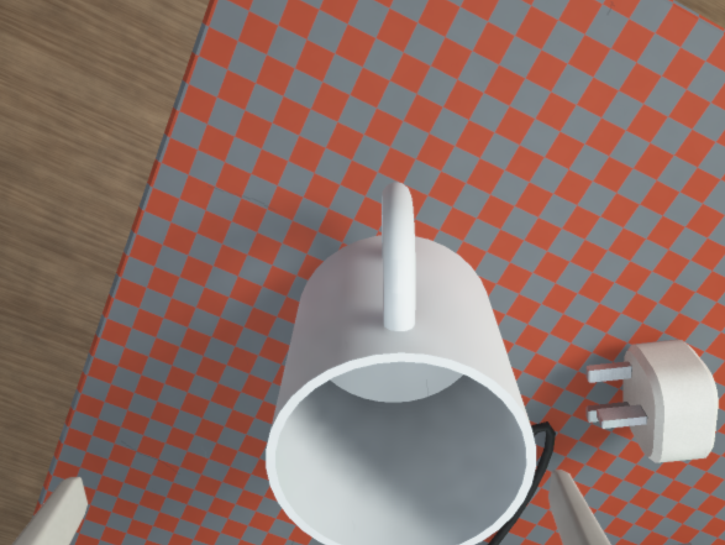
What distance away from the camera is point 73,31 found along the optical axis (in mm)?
922

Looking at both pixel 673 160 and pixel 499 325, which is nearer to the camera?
pixel 673 160

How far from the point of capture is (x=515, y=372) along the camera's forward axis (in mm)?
299

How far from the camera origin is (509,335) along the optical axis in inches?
11.42

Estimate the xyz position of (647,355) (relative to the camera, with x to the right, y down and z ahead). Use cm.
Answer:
(12.0, 3.5, 27.1)

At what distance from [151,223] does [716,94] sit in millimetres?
228

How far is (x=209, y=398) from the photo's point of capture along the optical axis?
309 millimetres

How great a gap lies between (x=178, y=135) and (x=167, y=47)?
0.756 meters

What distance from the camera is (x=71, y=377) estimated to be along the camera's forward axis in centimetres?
118.4

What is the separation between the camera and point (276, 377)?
30.3cm

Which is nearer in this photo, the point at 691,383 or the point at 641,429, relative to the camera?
the point at 691,383

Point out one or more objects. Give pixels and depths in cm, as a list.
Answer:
- plug [661,401]: 25.6 cm
- mug [398,423]: 28.9 cm

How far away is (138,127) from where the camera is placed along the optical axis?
980 millimetres

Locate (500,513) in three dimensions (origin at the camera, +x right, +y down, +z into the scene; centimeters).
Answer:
(4.6, 8.1, 21.7)

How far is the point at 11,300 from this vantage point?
3.662ft

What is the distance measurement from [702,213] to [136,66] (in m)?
0.868

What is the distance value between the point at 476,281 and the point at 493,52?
3.50 inches
